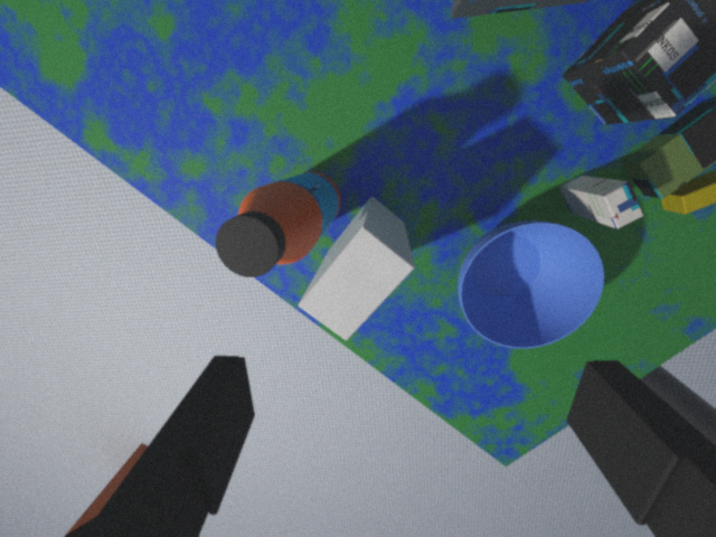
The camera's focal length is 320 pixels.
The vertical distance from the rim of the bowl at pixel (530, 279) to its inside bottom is 5.3 cm.
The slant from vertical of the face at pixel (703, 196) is 89 deg.
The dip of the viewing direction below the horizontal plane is 69 deg.
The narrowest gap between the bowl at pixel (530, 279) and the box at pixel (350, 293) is 5.1 cm.
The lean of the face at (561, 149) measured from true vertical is 90 deg.
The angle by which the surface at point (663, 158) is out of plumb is 90 deg.
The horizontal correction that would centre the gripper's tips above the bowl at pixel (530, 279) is 10.9 cm.
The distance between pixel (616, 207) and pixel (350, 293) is 18.9 cm.
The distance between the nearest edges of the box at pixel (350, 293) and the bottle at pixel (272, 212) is 1.4 cm.
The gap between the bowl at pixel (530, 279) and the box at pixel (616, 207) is 1.7 cm.
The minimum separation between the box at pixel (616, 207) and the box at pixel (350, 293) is 13.2 cm.
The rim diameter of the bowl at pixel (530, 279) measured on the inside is 10.2 cm.
